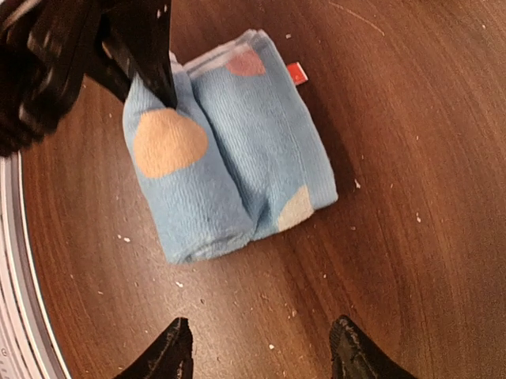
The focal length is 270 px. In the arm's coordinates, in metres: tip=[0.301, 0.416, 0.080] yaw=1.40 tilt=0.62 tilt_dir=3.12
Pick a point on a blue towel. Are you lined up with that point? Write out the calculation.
Blue towel: pixel (232, 166)
Where the gripper would land if lowered vertically: (272, 297)
Offset right in the picture ~ -0.019 m
Offset up in the picture ~ 0.076 m
Picture right, in the arm's axes = (cos(yaw), sin(yaw)) = (cos(1.40), sin(1.40)) = (0.170, 0.985)
Picture up, in the arm's axes = (-sin(yaw), cos(yaw)) = (-0.985, 0.170)
Move = offset right * picture right + offset up * picture up = -0.019 * (0.170, 0.985) + 0.076 * (-0.985, 0.170) = (-0.078, -0.006) m
Target = tip + move = (0.301, 0.416) + (-0.078, -0.006) = (0.223, 0.410) m
Distance to move = sqrt((-0.078)**2 + (-0.006)**2) = 0.078 m
Lined up (within 0.02 m)? 0.078 >= 0.02, so no
